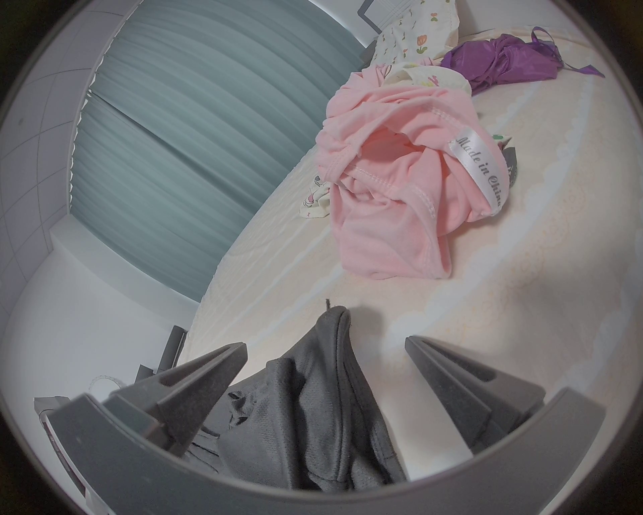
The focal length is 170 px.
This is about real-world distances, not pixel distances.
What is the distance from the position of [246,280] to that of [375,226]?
35.9 cm

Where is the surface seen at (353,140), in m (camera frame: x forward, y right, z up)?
(0.110, 0.023, 0.085)

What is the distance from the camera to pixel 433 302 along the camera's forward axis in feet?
0.28

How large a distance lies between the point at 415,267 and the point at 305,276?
134 millimetres

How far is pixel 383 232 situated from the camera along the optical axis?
0.342ft

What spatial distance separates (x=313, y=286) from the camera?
7.10 inches

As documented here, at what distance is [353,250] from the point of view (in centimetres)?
13.4

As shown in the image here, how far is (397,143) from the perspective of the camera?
101mm

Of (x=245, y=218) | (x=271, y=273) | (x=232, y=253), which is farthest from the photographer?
(x=245, y=218)

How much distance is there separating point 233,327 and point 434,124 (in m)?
0.39

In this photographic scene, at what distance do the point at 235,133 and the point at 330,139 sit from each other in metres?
1.44

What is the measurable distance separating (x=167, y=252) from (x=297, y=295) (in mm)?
2245

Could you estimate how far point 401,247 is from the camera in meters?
0.09

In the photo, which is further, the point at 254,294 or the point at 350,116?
the point at 254,294

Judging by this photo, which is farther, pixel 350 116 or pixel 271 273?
pixel 271 273

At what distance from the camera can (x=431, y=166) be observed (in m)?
0.08

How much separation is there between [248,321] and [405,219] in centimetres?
27.1

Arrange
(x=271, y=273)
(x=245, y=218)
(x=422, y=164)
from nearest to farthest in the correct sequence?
(x=422, y=164) < (x=271, y=273) < (x=245, y=218)

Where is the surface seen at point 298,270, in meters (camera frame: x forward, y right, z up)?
(0.224, -0.029, -0.015)

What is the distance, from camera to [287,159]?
1.26 metres

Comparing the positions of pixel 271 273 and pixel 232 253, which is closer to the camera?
pixel 271 273

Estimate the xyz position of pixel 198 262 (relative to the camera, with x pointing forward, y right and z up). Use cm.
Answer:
(176.5, -142.9, -4.8)

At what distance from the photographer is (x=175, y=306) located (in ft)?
6.08
